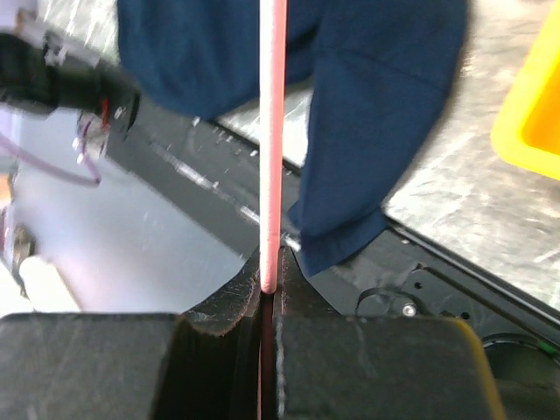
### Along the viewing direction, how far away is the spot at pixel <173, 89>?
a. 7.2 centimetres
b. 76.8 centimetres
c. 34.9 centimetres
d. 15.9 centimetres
c. 34.9 centimetres

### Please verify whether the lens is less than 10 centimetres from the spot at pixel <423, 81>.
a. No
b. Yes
a. No

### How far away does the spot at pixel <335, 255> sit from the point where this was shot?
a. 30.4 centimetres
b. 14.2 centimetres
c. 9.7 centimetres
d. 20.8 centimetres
a. 30.4 centimetres

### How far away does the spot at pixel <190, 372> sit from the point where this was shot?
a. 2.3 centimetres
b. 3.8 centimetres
b. 3.8 centimetres

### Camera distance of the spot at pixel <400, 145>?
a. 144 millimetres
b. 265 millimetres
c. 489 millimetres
b. 265 millimetres

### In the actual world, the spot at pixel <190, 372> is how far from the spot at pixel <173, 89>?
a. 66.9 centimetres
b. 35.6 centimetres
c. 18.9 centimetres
b. 35.6 centimetres

